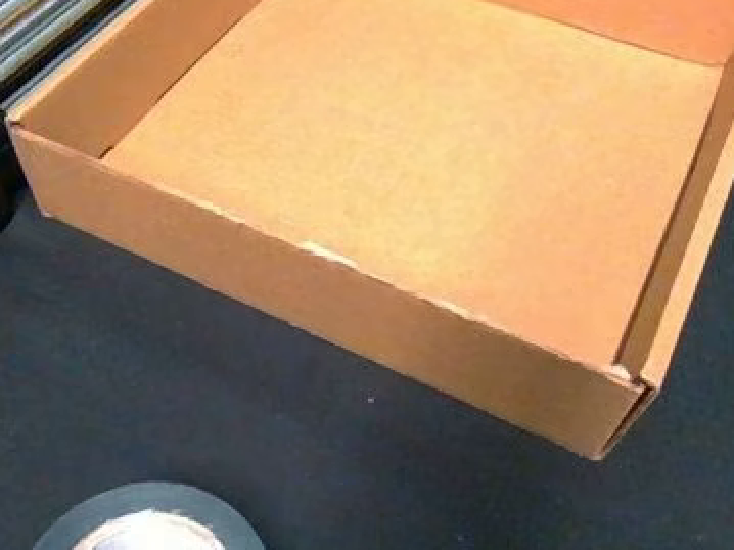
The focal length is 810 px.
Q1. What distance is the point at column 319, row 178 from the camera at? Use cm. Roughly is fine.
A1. 29 centimeters.

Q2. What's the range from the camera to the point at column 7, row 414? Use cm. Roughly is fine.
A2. 22 centimeters.

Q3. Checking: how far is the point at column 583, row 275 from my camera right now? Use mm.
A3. 271 millimeters.

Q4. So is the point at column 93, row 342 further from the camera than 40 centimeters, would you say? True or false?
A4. False.

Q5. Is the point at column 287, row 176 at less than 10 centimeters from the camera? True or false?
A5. False.

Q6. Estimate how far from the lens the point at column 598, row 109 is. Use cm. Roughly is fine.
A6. 33 centimeters.

